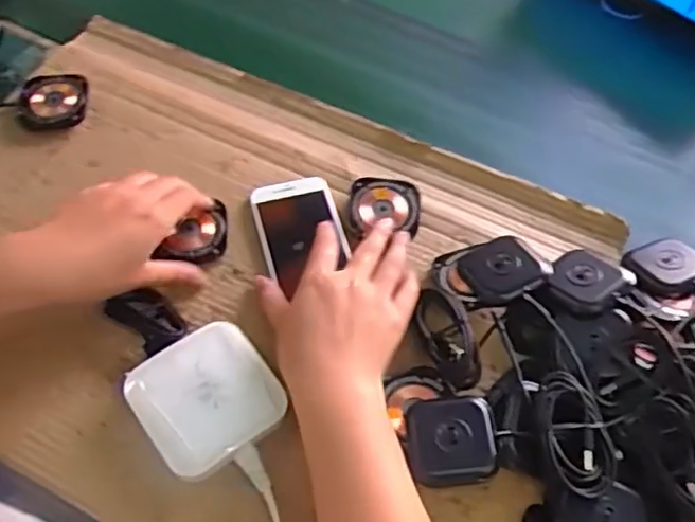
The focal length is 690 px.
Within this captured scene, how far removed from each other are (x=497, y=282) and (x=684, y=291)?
148 millimetres

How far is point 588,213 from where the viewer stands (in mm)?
580

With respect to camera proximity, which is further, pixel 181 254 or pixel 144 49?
pixel 144 49

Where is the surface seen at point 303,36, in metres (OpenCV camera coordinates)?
(-0.046, -0.235, 0.725)

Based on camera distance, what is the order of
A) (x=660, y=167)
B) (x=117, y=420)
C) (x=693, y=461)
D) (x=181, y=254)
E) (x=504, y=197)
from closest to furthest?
(x=693, y=461) → (x=117, y=420) → (x=181, y=254) → (x=504, y=197) → (x=660, y=167)

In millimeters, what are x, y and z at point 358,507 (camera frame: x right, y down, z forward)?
(7, 147, 410)

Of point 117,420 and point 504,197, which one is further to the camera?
point 504,197

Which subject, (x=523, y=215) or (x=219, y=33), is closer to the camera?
(x=523, y=215)

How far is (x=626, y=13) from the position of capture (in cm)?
77.2

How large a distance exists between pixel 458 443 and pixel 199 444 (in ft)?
0.56

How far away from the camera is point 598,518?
430 mm

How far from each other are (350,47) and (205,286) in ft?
1.06

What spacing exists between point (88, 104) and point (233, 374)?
1.009ft

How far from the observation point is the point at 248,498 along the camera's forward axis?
0.45 metres

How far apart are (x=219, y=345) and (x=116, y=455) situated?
0.334 feet

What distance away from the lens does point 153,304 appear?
52.3 cm

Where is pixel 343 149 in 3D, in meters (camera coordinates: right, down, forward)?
(-0.003, -0.100, 0.624)

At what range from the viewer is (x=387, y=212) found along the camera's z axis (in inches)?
22.46

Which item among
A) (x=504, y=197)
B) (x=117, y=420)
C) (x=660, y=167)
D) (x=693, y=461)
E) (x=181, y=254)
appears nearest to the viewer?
(x=693, y=461)

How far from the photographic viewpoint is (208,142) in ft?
2.04

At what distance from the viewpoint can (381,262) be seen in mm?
516

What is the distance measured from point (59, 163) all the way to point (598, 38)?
577mm

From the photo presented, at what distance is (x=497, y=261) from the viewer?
52.7 cm
